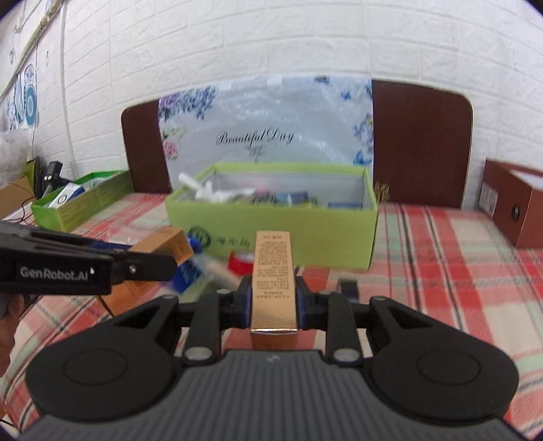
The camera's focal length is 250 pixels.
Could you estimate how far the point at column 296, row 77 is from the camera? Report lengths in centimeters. around 42.6 cm
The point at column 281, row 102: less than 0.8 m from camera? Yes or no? yes
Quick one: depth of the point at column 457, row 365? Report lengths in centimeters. around 4.1 cm
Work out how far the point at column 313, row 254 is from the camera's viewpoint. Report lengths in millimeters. around 305 mm
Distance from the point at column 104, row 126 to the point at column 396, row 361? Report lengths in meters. around 0.870 m
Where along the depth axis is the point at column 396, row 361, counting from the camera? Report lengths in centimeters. around 4.9 cm
